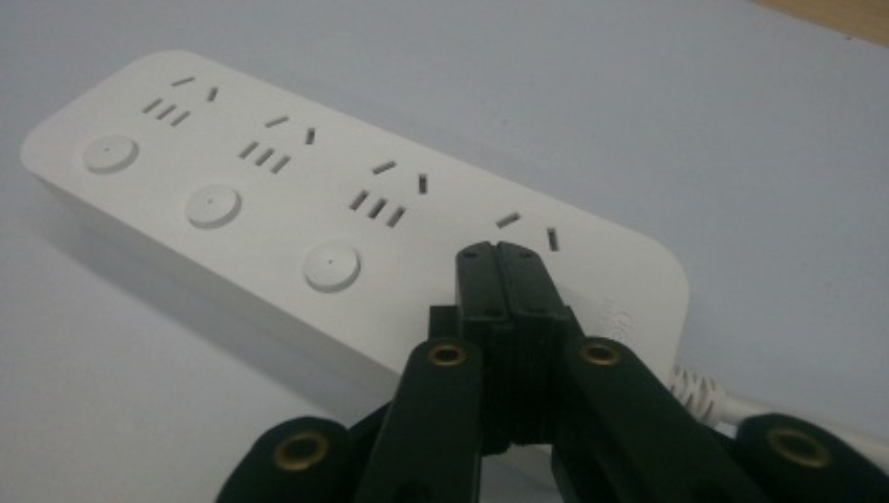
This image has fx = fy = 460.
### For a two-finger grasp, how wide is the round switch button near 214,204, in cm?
My estimate is 1.5 cm.

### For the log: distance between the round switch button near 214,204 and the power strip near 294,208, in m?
Estimated: 0.023 m.

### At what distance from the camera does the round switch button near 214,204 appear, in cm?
Its depth is about 13.2 cm.

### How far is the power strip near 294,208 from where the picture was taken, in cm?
Roughly 13.4 cm.

